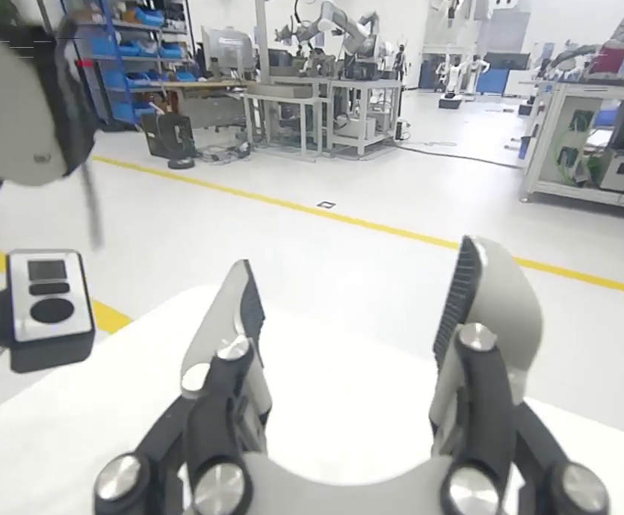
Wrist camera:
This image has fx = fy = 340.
The spot at (421, 195) closer than 4 metres to the lens? yep
i need the depth for the spot at (139, 312) It's 1.60 metres away.
Give me the range from the camera to the spot at (589, 34). That's 4.61 metres.
Out of the spot at (87, 228) and the spot at (487, 176), which one is the farther away? The spot at (487, 176), by depth.
Find which of the spot at (313, 186) and the spot at (408, 460) lies farther from the camera. The spot at (313, 186) sits farther back.
